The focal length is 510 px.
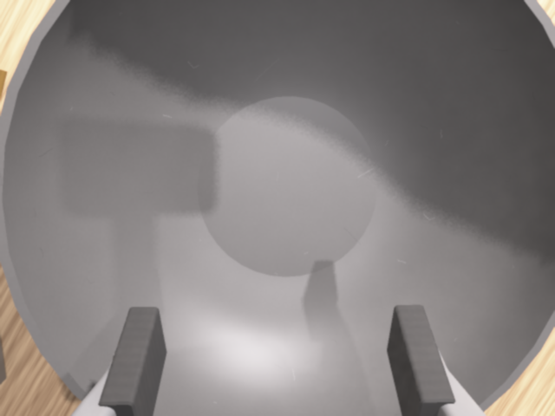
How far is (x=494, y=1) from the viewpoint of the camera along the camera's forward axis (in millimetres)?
157

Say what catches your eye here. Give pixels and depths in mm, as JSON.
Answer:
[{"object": "bowl", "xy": [284, 193], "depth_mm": 203}]

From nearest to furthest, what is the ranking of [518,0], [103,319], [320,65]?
[518,0], [103,319], [320,65]

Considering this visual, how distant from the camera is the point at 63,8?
137 millimetres

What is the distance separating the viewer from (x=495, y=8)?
15.9cm

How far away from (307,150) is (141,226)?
7.1 centimetres

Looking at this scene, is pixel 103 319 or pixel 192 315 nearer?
pixel 103 319

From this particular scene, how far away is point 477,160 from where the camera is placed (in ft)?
0.628

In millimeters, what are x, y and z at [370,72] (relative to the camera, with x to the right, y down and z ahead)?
(36, -52, 195)

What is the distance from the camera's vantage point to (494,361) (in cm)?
17.4

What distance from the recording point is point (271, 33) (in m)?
0.187

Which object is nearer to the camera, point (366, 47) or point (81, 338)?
point (81, 338)

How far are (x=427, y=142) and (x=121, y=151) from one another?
0.117 m

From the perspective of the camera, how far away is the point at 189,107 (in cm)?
19.3

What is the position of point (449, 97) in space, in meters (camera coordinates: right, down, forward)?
(0.064, -0.041, 0.189)

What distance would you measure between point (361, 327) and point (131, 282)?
0.301 feet

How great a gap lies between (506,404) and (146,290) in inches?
6.67

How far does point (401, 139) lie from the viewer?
0.665 ft
